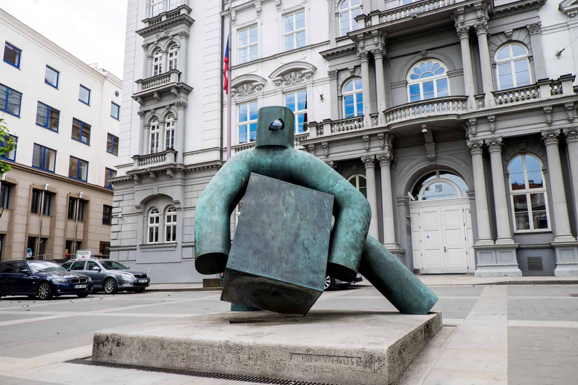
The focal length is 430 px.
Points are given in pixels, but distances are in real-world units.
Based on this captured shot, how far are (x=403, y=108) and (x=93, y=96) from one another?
2914 centimetres

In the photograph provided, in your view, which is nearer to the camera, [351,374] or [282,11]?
[351,374]

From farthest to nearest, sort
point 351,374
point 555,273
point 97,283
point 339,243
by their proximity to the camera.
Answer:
point 97,283 > point 555,273 > point 339,243 > point 351,374

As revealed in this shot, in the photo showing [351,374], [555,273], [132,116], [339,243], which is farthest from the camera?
[132,116]

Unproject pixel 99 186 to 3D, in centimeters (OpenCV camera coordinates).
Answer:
(-1586, -47, 3600)

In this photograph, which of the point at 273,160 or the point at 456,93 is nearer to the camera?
the point at 273,160

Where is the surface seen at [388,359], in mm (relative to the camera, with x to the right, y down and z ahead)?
(622, 1048, 2703)

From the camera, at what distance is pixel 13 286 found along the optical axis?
1509 cm

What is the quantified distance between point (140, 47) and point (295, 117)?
12425mm

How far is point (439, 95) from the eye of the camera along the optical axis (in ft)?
60.8

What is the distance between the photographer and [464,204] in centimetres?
1800

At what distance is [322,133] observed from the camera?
2000cm

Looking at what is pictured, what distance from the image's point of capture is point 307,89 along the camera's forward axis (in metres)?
21.6

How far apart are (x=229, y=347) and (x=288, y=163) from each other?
2043mm

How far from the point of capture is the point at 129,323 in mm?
6871

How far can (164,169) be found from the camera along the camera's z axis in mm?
23562

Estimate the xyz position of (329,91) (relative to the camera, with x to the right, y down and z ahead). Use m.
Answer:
(1.97, -4.89, 20.84)

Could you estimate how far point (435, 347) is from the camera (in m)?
4.04

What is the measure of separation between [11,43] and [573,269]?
34687mm

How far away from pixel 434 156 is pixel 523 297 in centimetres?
955

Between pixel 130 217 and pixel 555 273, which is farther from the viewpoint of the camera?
pixel 130 217

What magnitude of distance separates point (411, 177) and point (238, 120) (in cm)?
1014

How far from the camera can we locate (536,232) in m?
16.0
